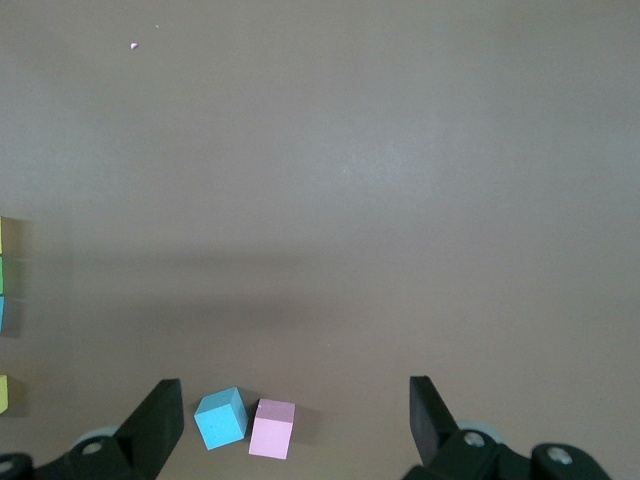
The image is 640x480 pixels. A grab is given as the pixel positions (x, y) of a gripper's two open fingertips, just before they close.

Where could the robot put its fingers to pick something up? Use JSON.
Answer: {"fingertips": [[253, 407], [293, 444]]}

